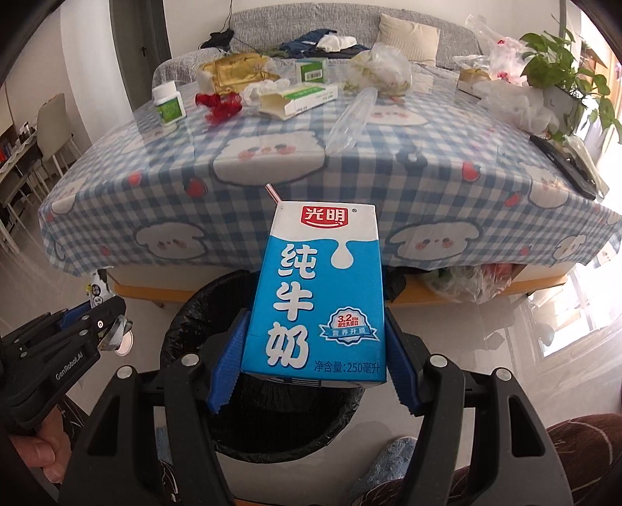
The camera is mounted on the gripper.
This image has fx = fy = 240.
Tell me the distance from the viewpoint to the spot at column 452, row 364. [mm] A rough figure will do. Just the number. 68
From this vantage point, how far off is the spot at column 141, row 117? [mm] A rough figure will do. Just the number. 364
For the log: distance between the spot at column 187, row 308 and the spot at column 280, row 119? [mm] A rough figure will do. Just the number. 290
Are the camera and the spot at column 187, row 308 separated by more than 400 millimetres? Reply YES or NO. NO
